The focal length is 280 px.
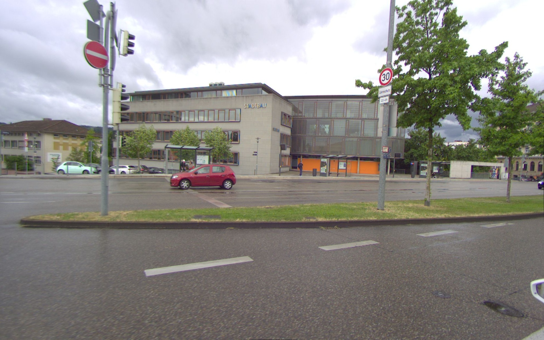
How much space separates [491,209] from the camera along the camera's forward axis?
33.2ft

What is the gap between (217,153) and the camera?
36.7 meters

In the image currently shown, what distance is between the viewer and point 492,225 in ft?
25.9

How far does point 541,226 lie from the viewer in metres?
7.87

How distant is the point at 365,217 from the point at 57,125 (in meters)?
79.5

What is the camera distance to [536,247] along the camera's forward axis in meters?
5.62

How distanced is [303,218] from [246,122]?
36.1 m

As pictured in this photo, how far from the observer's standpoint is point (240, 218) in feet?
23.6

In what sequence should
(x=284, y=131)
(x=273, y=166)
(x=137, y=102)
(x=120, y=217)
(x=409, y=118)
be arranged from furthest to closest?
(x=137, y=102)
(x=284, y=131)
(x=273, y=166)
(x=409, y=118)
(x=120, y=217)

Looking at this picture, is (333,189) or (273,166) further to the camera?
(273,166)

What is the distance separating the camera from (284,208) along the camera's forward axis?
904 cm

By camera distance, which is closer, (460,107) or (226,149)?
(460,107)

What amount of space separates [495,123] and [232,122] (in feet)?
113

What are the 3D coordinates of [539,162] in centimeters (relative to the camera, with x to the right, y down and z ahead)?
(7322, -262, 7686)

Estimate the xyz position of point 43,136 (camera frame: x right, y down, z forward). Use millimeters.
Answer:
(-51664, -7605, 62405)

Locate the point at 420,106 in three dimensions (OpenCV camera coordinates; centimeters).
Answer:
(600, -257, 1148)

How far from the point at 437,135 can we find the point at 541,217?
183ft

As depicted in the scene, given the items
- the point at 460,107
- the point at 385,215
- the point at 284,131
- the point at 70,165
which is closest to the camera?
the point at 385,215

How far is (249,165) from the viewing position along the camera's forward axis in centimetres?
4227

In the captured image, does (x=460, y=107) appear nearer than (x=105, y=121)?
No

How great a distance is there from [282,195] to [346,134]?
130 ft

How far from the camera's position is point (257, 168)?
137ft

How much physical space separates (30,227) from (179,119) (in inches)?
1709
